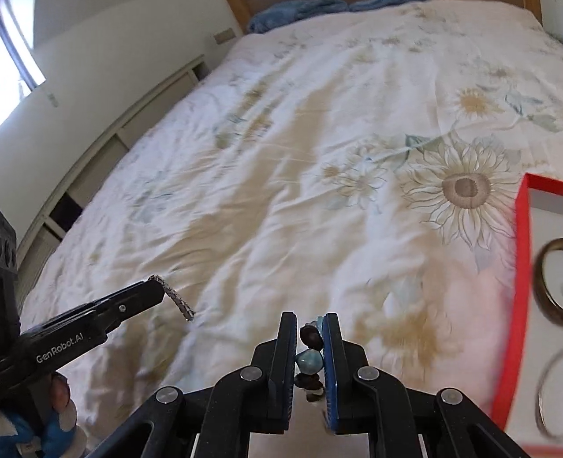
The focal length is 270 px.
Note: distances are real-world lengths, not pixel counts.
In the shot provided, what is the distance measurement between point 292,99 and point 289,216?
33.1 cm

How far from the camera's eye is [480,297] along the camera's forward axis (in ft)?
0.521

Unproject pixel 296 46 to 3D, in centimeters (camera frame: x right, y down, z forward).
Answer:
(3.7, -72.5, 90.0)

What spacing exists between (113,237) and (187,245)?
0.861 feet

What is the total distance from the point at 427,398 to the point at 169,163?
2.096 ft

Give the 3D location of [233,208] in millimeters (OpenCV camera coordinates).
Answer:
(-58, -24, 324)

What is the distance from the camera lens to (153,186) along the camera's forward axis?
0.525 meters

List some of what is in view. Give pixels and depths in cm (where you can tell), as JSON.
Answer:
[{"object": "bead bracelet", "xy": [309, 358]}, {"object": "red box", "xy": [523, 259], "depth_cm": 13.0}, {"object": "bed", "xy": [303, 171], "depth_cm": 33.5}]

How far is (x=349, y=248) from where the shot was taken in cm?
24.0

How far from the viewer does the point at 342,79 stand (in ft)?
1.556

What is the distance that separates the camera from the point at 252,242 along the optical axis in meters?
0.296

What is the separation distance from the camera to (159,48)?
1444 millimetres

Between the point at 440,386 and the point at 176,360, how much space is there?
240 millimetres

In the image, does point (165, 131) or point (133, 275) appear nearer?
point (133, 275)

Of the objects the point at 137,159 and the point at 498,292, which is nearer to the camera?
the point at 498,292

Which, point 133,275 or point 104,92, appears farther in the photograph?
point 104,92

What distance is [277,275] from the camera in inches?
10.02

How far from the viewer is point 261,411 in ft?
0.197
